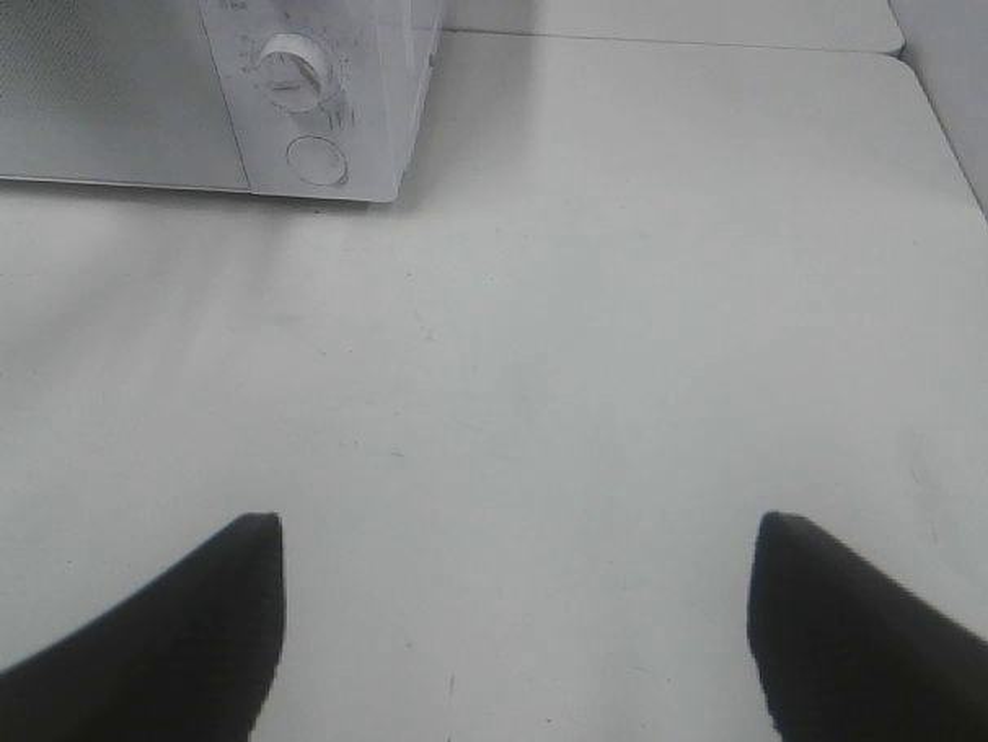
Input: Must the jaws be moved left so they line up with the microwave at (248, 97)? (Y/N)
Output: Y
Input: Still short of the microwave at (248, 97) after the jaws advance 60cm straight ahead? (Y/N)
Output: N
